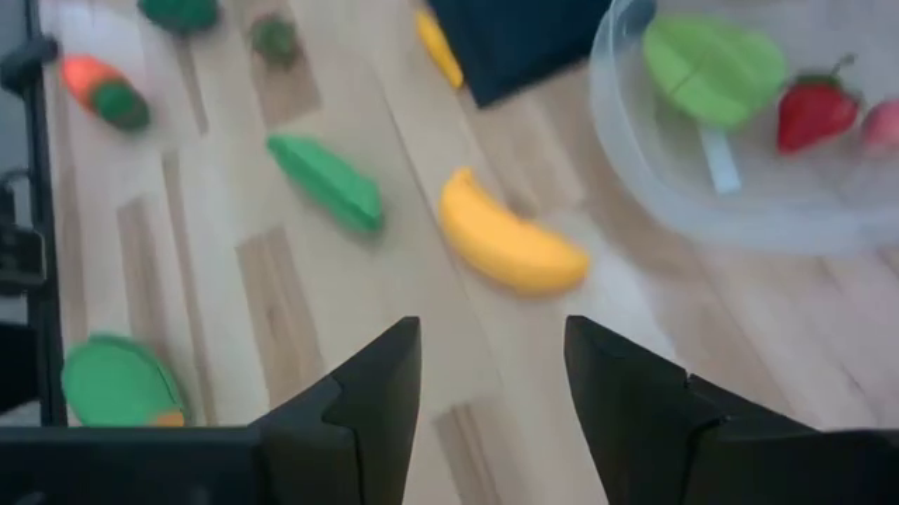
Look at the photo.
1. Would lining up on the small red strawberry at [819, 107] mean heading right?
Yes
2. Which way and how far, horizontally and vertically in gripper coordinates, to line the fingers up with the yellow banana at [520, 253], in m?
It's 0.025 metres to the right and 0.027 metres down in the gripper's frame.
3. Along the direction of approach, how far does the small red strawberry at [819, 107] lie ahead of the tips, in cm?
The small red strawberry at [819, 107]: 13.8 centimetres.
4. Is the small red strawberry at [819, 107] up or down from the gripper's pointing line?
It's up in the gripper's frame.
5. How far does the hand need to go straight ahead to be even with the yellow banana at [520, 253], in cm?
Close to 12.7 centimetres.
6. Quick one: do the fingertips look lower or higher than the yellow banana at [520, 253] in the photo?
In the photo, the fingertips appear lower than the yellow banana at [520, 253].
